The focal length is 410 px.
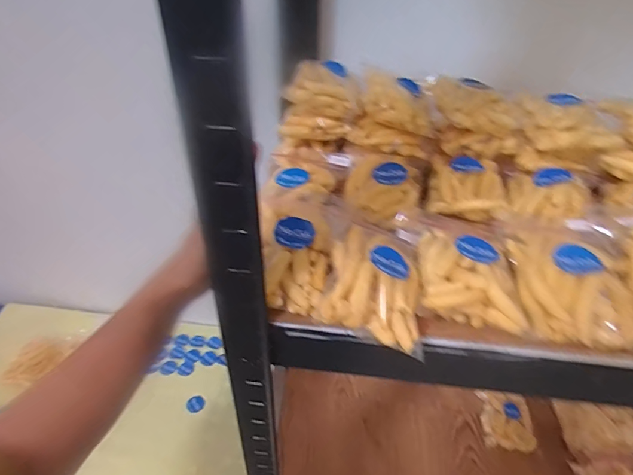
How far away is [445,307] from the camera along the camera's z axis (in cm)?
25.5

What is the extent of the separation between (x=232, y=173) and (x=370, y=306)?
0.376ft

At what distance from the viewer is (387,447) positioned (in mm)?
634

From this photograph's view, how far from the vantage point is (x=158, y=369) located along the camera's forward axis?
2.214 feet

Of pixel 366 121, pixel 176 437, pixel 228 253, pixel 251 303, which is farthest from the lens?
pixel 176 437

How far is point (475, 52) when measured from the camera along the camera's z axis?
487 mm

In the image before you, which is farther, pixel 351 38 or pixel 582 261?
pixel 351 38

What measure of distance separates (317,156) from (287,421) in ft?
1.445

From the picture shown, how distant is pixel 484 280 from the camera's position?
0.836ft

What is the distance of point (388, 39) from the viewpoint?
0.457 metres

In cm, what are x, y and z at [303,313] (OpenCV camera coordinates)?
(-0.8, 4.8, 26.2)

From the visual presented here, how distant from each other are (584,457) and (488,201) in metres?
0.479

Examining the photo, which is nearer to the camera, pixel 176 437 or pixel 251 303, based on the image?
pixel 251 303

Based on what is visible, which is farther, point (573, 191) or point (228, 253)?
point (573, 191)

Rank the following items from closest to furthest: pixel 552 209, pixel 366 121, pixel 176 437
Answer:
pixel 552 209 < pixel 366 121 < pixel 176 437

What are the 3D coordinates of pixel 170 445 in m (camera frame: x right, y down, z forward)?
(-0.209, 0.296, 0.578)

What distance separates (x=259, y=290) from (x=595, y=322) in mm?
204

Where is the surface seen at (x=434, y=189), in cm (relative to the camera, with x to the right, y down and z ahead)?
(10.1, -4.1, 35.8)

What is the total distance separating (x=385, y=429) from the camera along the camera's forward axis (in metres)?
0.655

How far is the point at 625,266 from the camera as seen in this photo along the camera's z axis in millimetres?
281

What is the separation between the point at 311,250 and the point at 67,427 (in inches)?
10.80

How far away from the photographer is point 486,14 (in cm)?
46.6

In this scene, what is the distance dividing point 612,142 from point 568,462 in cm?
52.2
